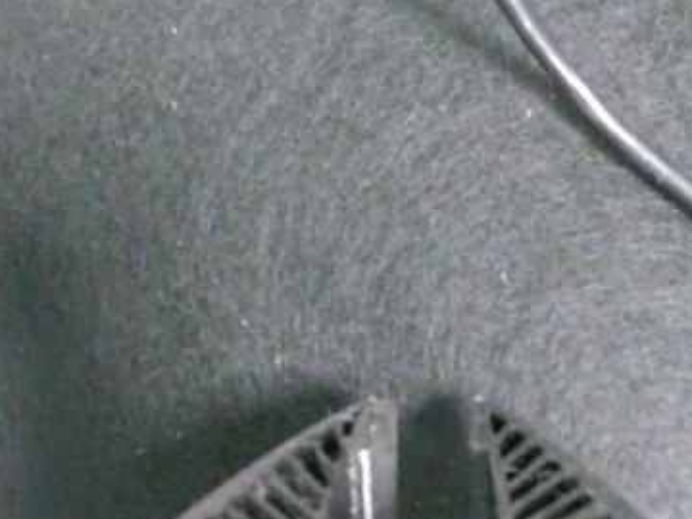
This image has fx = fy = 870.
(1) From the camera's point of view, which is nearer: the spot at 241,112 or the spot at 648,346?
Solution: The spot at 648,346
(2) Who's closer to the camera, the spot at 260,254 or the spot at 558,516?
Solution: The spot at 558,516
(3) Does the spot at 352,383 sit beyond the 20 cm mark from the camera?
Solution: No
(4) how far is the spot at 564,122 from the spot at 558,516 in real life
Solution: 7.5 cm
(5) Looking at this photo, what's the depth of the spot at 564,122?
Solution: 15.0 cm
